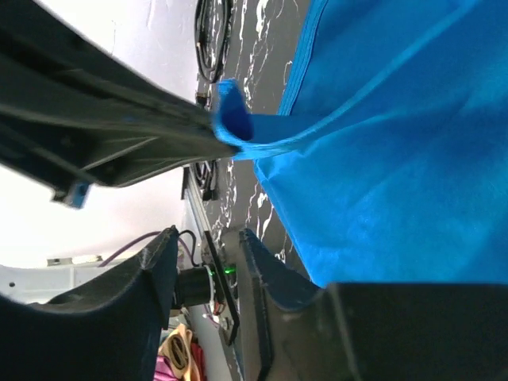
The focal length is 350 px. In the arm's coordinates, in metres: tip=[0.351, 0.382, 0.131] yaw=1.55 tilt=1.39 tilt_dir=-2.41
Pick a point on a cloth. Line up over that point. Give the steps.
Cloth: pixel (403, 152)
Going straight down, the gripper lands at: (412, 222)
Error right in the picture ≈ -0.007 m
Error up in the picture ≈ 0.037 m
Picture right, in the arm's axes = (cos(yaw), sin(yaw)) = (cos(1.55), sin(1.55)) = (0.021, 1.000)
Picture up, in the arm's axes = (-sin(yaw), cos(yaw)) = (-1.000, 0.021)
Move = error right × picture right + error up × picture up = -0.007 × (0.021, 1.000) + 0.037 × (-1.000, 0.021) = (-0.037, -0.006) m
Goal = tip + move = (0.351, 0.382) + (-0.037, -0.006) = (0.314, 0.376) m
Distance to move = √((-0.037)² + (-0.006)²) = 0.037 m
Lined up to begin with (within 0.02 m)? 0.037 ≥ 0.02, so no
